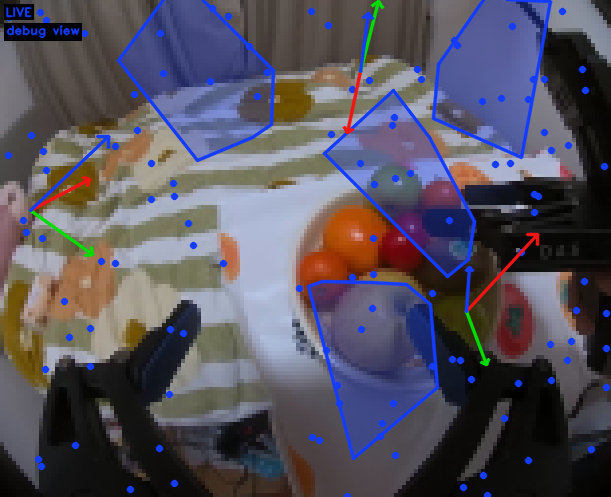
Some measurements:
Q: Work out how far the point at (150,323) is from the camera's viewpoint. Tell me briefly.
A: 0.387m from the camera.
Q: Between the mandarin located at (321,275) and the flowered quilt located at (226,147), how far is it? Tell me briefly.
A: Roughly 0.576m.
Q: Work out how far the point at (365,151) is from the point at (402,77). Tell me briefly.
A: Roughly 0.589m in a straight line.
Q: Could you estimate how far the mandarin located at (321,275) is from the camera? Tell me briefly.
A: Somewhere near 0.166m.
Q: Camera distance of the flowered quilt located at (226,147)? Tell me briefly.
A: Approximately 0.606m.
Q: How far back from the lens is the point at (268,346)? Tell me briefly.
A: That's 0.187m.
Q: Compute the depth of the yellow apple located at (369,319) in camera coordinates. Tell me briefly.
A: The camera is 0.139m from the yellow apple located at (369,319).
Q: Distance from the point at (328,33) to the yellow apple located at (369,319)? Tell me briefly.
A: approx 1.306m
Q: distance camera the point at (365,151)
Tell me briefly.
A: That's 0.584m.
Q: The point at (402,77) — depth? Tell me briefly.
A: About 0.800m.
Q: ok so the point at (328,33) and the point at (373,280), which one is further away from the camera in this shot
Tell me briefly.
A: The point at (328,33), it's more distant.
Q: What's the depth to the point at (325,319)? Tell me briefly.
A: 0.192m.
